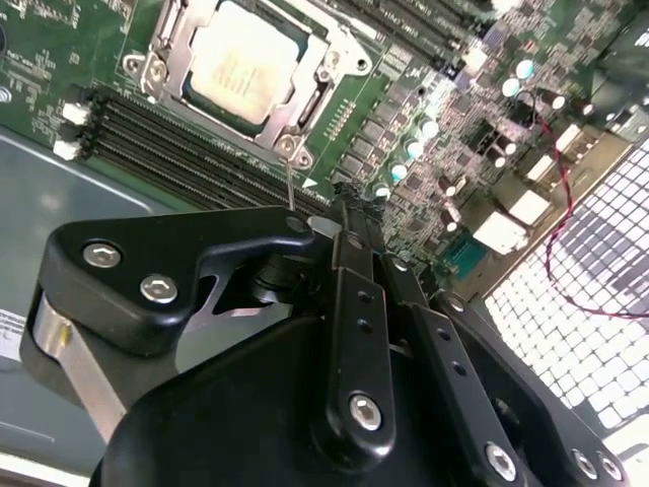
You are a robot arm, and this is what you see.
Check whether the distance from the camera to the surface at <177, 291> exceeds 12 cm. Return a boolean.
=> False
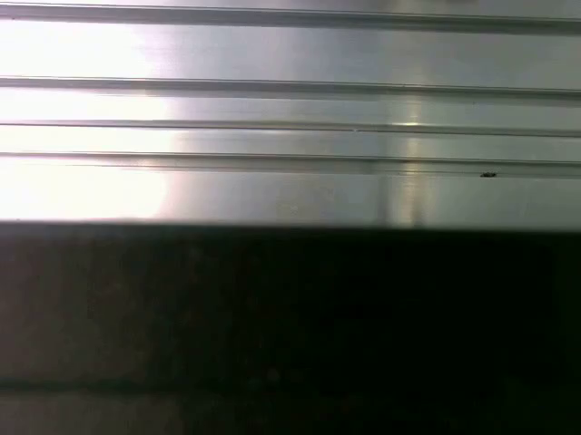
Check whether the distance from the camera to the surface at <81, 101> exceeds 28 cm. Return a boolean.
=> False
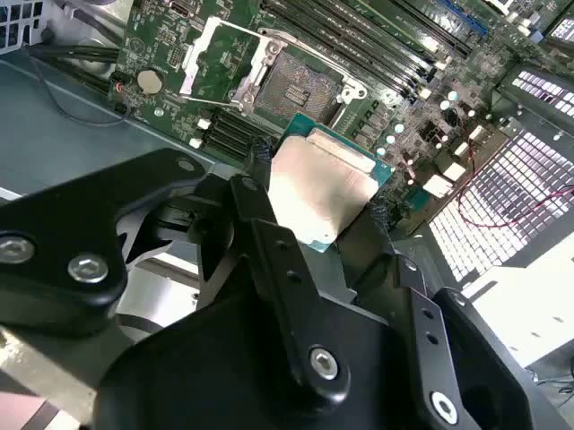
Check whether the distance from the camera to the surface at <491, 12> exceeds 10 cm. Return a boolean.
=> True
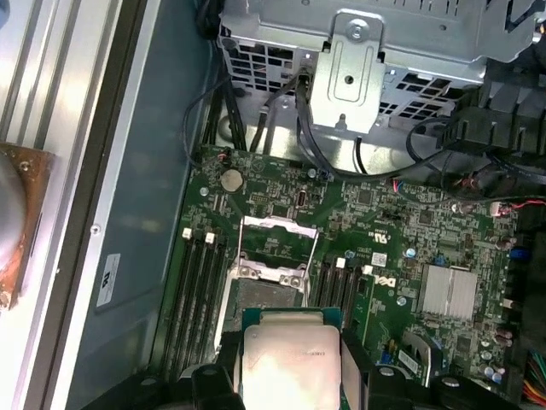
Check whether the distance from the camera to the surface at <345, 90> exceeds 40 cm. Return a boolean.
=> False
